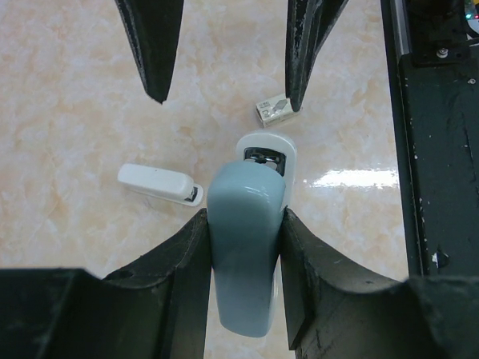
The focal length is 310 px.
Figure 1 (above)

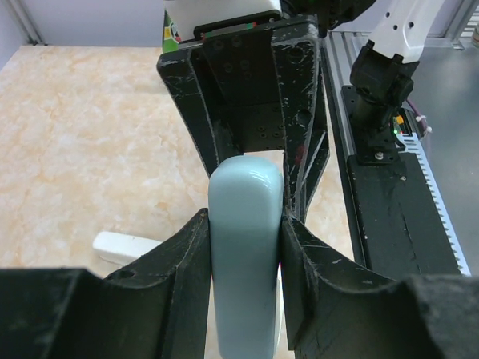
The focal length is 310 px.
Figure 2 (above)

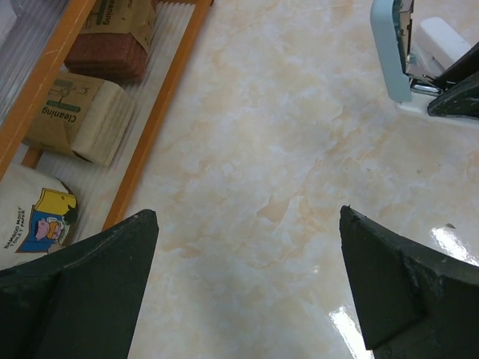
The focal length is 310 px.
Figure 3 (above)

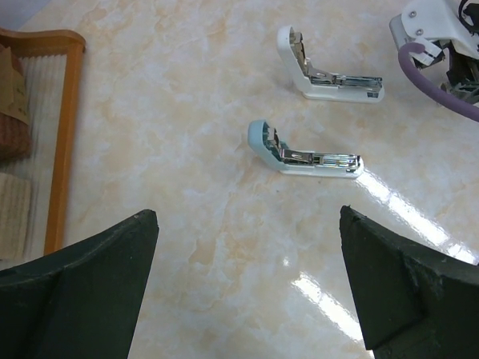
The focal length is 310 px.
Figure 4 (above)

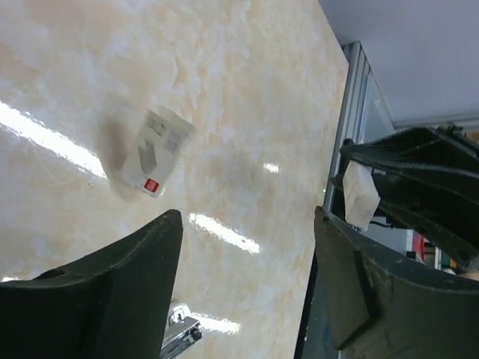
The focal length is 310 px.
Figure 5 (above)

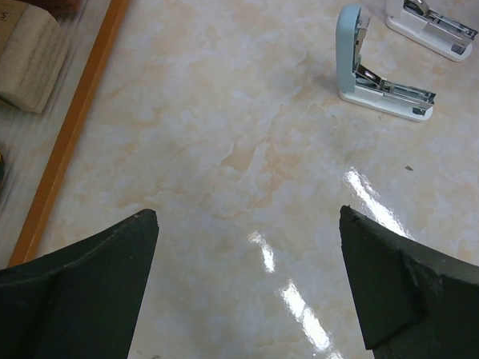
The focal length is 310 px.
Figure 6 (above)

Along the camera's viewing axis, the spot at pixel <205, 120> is 36.1 centimetres out.
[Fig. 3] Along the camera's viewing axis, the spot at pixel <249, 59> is 44.6 centimetres out.
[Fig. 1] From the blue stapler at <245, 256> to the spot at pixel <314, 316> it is 5.6 centimetres.
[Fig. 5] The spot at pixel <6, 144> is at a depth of 16.8 centimetres.
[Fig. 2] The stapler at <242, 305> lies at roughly 13.6 centimetres from the camera.
